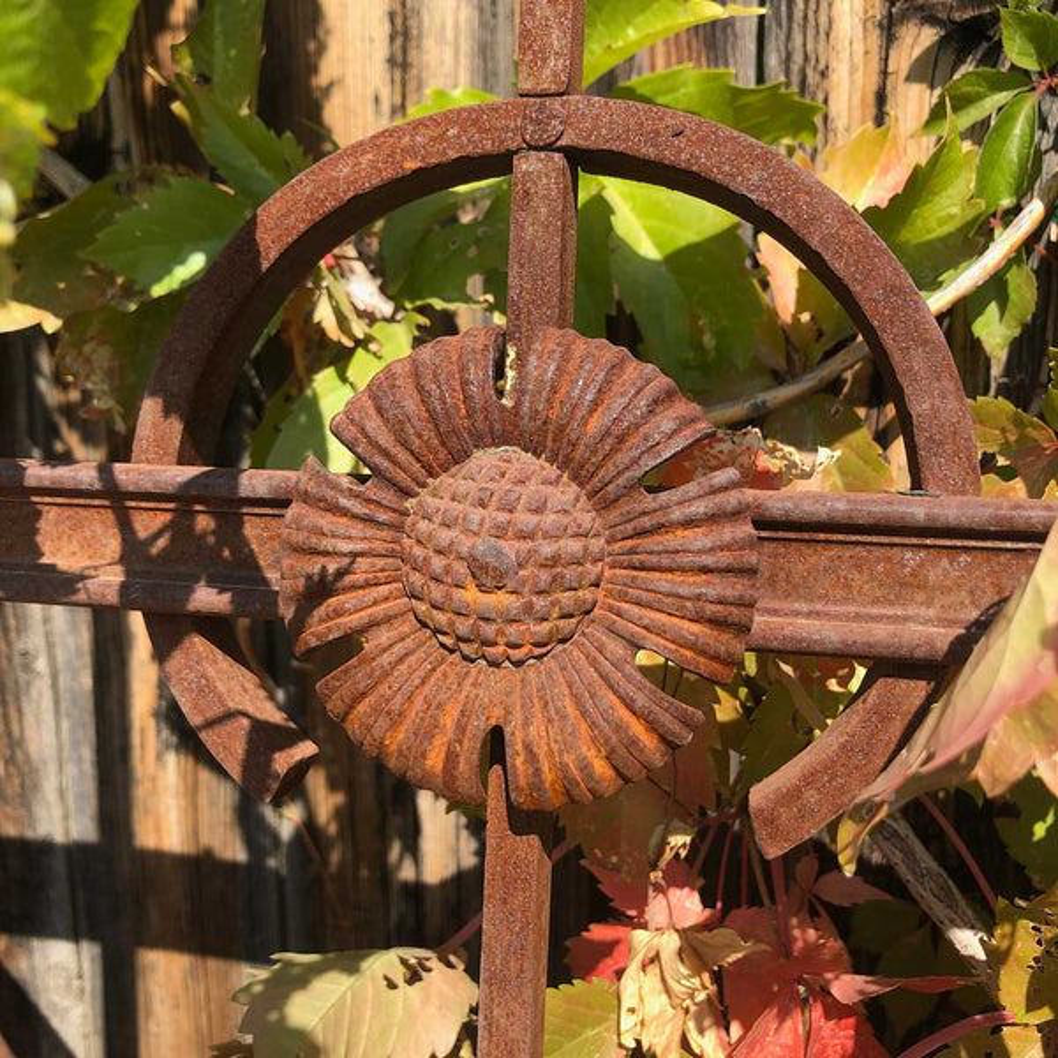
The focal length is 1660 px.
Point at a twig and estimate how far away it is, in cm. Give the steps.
Pixel: (935, 894)
Edges: (884, 819), (997, 993)
Size in pixels = √((997 - 884)² + (993 - 819)²) = 207 px
True size ≈ 5.5 cm
Depth = focal length × true size / size in pixels = 1660 × 5.5 / 207 = 44.1 cm
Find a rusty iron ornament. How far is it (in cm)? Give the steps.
Pixel: (517, 568)
Edges: (496, 328), (528, 808)
Size in pixels = √((528 - 496)² + (808 - 328)²) = 481 px
True size ≈ 9.3 cm
Depth = focal length × true size / size in pixels = 1660 × 9.3 / 481 = 32.1 cm
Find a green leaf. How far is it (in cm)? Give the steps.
Pixel: (730, 103)
Edges: (618, 85), (815, 122)
Size in pixels = √((815 - 618)² + (122 - 85)²) = 200 px
True size ≈ 5.2 cm
Depth = focal length × true size / size in pixels = 1660 × 5.2 / 200 = 43.2 cm
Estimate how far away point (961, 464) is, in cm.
32.2
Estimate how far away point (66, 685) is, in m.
0.546
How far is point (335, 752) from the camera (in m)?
0.532
